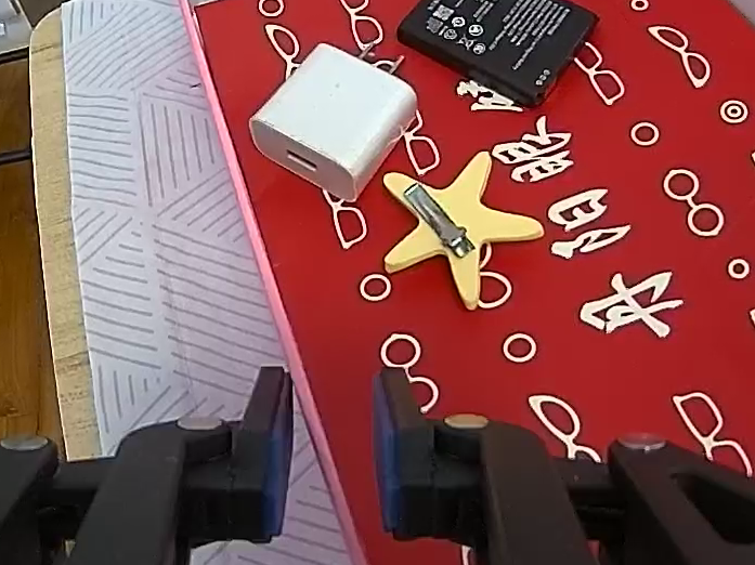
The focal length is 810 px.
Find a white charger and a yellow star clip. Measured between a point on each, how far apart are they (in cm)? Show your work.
White charger: at (340, 113), depth ~ 26.9 cm
Yellow star clip: at (454, 225), depth ~ 25.2 cm
Gap in the image plane ~ 5.1 cm
Depth gap = 26.9 - 25.2 = 1.7 cm
Straight-line distance = sqrt(gap in the image plane**2 + depth gap**2) = sqrt(5.1**2 + 1.7**2) = 5.4 cm
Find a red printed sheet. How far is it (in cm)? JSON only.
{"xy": [731, 288], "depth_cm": 22.6}
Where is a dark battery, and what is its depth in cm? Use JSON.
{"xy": [490, 25], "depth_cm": 29.8}
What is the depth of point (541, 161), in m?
0.269
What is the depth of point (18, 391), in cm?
98.5
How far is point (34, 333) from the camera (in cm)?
103.2
